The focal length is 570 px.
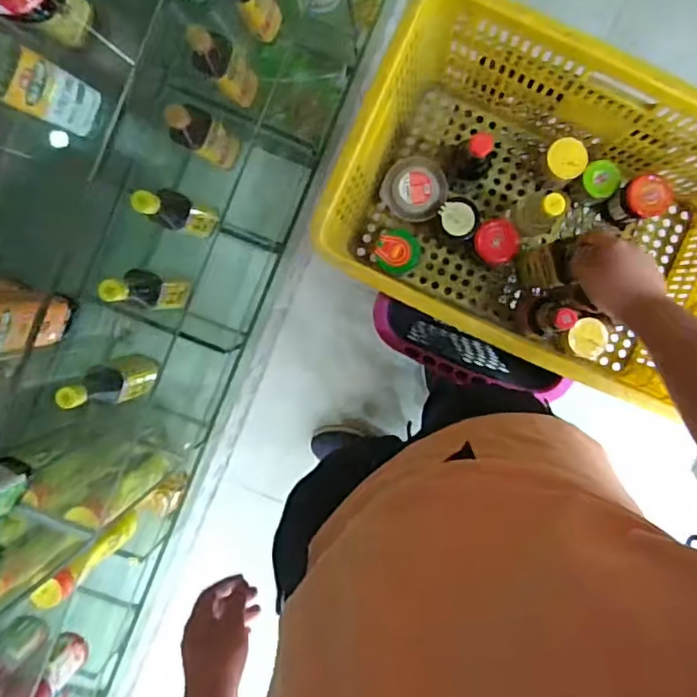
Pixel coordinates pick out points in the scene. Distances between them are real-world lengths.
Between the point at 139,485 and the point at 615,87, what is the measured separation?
0.977 m

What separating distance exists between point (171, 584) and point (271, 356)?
578mm

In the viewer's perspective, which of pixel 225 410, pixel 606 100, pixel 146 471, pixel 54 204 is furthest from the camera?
pixel 225 410

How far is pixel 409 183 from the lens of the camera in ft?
2.731

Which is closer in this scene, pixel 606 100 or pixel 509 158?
pixel 606 100

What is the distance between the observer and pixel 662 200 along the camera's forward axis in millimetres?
793

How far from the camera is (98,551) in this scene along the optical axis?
1068 mm

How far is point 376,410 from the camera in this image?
1.540 m

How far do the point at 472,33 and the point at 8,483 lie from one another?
82.5 cm

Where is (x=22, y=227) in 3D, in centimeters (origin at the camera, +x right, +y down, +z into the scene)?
(-48.6, -19.1, 94.8)

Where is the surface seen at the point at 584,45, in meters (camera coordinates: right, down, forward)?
(0.270, -0.347, 0.593)

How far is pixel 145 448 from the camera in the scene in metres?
1.226

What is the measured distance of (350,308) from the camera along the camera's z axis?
1484 millimetres

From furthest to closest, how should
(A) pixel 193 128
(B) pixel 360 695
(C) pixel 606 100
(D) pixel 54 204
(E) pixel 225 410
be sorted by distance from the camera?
1. (E) pixel 225 410
2. (D) pixel 54 204
3. (A) pixel 193 128
4. (C) pixel 606 100
5. (B) pixel 360 695

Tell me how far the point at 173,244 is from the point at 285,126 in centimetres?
35.1

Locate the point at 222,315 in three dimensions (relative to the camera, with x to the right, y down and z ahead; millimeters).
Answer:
(-271, -81, 1347)

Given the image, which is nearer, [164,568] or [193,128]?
[193,128]

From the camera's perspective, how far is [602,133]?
2.532 ft

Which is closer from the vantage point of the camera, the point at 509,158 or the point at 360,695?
the point at 360,695

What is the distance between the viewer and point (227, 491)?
61.47 inches

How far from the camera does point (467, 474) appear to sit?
1.549ft

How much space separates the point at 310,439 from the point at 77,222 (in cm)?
73.5
